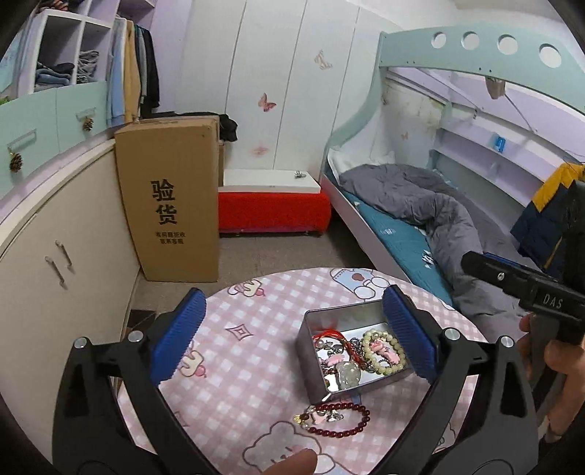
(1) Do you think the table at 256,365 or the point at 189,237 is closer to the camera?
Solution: table at 256,365
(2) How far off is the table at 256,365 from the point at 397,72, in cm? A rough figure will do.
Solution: 198
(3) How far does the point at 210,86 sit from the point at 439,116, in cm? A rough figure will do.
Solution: 203
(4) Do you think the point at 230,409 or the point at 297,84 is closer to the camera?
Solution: point at 230,409
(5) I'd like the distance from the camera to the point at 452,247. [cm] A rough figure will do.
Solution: 80
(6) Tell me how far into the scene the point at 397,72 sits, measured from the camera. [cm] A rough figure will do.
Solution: 135
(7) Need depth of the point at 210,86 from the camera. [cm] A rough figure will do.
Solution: 121
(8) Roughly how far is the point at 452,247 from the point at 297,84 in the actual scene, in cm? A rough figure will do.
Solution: 137
